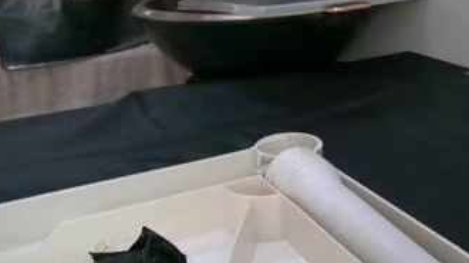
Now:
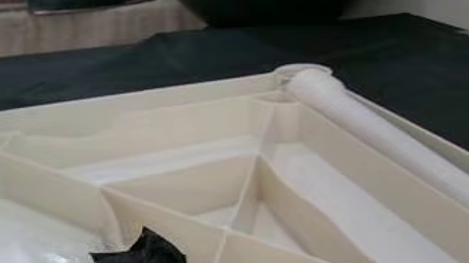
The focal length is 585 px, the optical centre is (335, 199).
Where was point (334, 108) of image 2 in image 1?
[323, 203]
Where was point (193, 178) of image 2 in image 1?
out of view
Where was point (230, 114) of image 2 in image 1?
[199, 210]
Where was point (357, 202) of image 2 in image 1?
out of view
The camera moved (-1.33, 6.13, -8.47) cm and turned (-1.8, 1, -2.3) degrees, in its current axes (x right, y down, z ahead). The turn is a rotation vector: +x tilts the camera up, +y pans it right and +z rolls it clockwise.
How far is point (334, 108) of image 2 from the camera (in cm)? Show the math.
In image 1: (323, 203)
Lens distortion: small
Corrected for the turn = (323, 203) rotated by (1.8, -1, 2.3) degrees = (313, 184)
Disparity in y = 184 − 108 = 76 px
Pixels from centre = 184 − 199 = -15 px
Depth = (focal length × move down − pixels from centre × move ahead) ÷ disparity = (585 × 6.13 − (-15) × (-8.47)) ÷ 76 = (3586.05 − 127.05) ÷ 76 = 3459 ÷ 76 = 45.5 cm
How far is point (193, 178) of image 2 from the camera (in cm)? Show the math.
In image 1: out of view, so can't triangulate
Depth ≈ 37.0 cm
